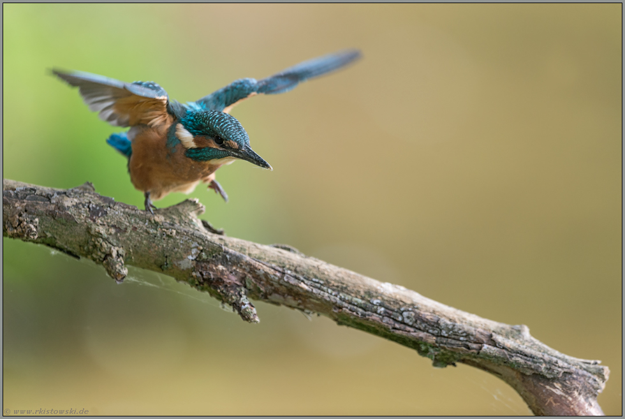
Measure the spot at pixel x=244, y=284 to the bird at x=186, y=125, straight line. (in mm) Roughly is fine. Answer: 91 millimeters
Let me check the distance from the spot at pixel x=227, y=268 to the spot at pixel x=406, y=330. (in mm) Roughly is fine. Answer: 92 millimeters
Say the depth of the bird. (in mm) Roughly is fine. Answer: 309 millimeters
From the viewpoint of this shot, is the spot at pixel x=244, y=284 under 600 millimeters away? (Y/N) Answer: Y
